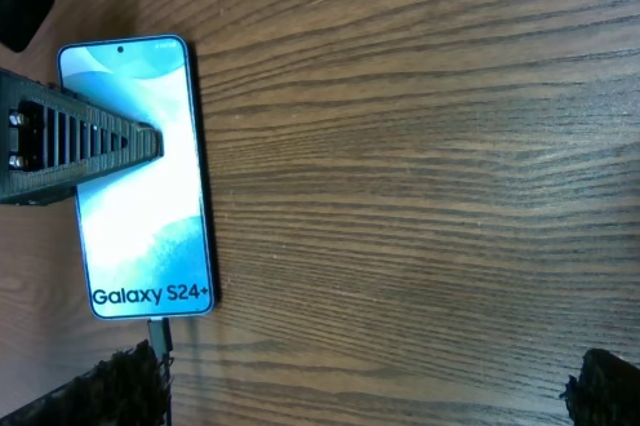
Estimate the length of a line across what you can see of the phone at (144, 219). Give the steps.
Real size: about 16.0 cm
Endpoints: (121, 40), (157, 317)
Apparent size = sqrt((157 - 121)^2 + (317 - 40)^2) = 279 px
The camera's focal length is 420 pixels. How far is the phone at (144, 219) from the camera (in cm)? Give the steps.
Distance from the camera = focal length * real size / apparent size = 420 * 16.0 / 279 = 24.1 cm
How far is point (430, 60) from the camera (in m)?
0.159
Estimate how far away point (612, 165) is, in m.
0.131
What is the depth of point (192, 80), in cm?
23.1
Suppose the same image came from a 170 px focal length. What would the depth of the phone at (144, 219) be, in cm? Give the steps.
Distance from the camera = focal length * real size / apparent size = 170 * 16.0 / 279 = 9.7 cm
